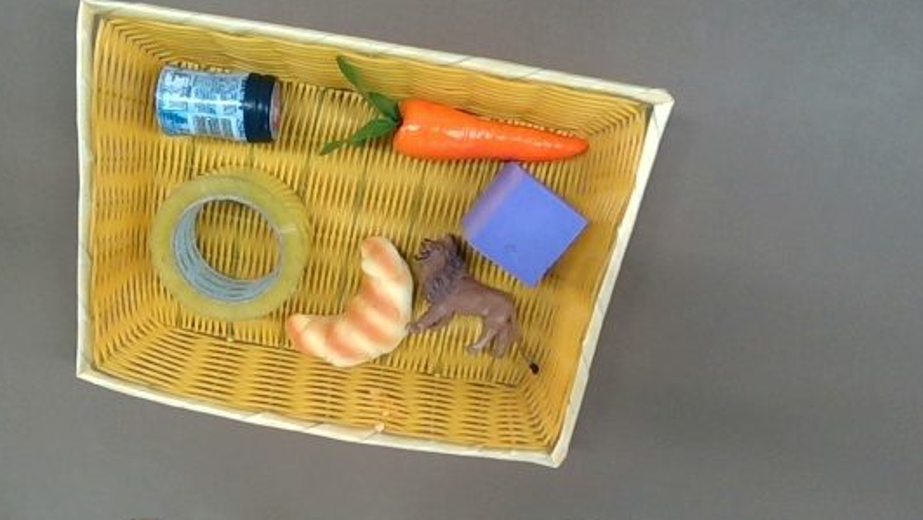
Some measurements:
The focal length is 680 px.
If something struck the tape on its right as seen in the photo, would the tape move toward the edge or the middle of the frame?
the edge
Drag the tape horizontally toward the nearest side edge of the frame. Which of its sides is at the back, right or left?
right
